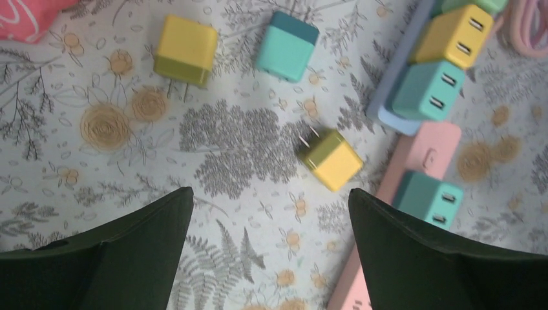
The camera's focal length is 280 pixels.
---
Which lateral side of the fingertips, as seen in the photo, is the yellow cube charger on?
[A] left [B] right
[B] right
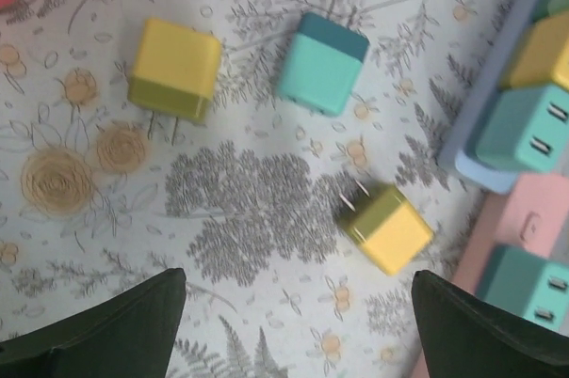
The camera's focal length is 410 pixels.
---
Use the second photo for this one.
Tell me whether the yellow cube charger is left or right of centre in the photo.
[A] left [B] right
[B] right
